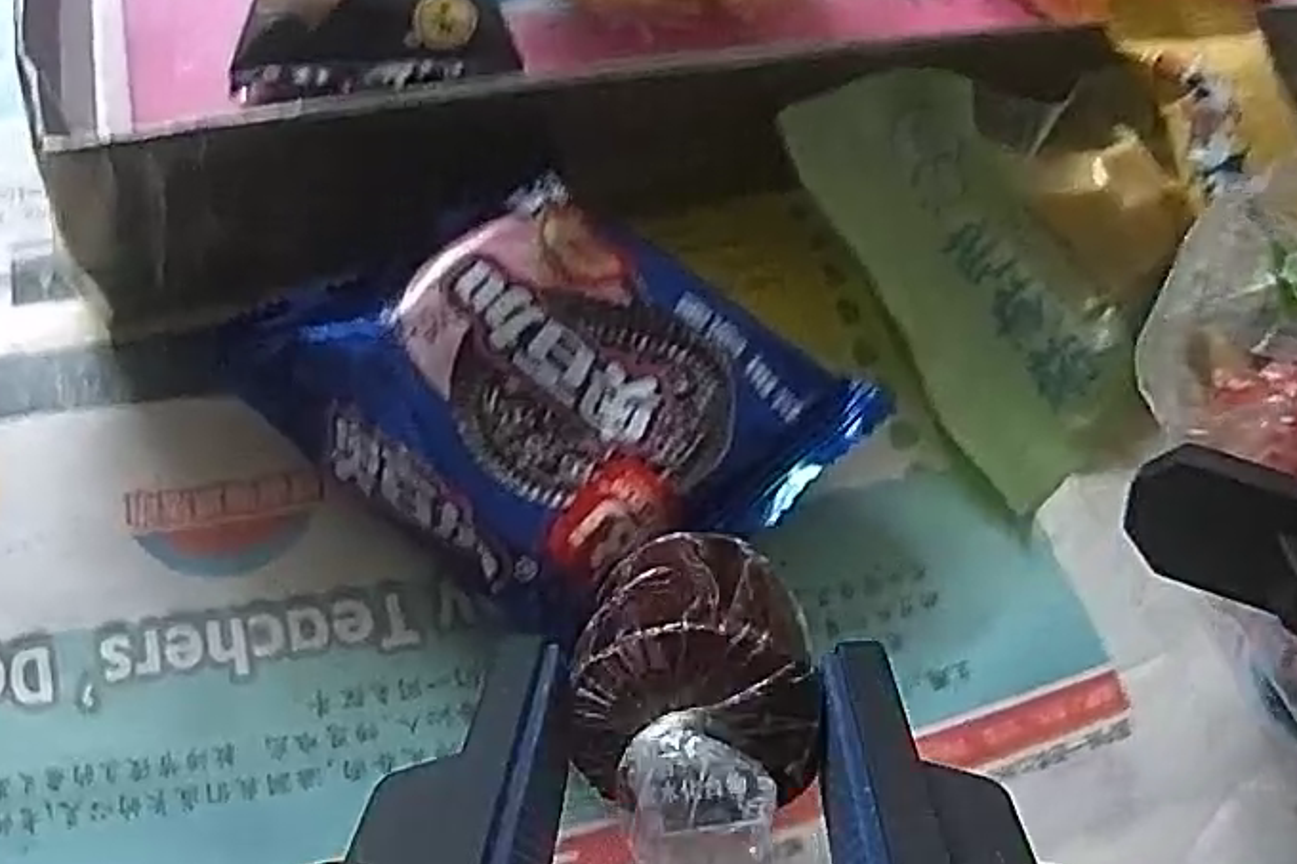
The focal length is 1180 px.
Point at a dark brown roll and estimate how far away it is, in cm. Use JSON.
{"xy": [689, 634], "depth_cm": 11.9}
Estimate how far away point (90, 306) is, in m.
0.182
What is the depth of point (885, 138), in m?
0.202
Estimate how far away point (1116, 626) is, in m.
0.184
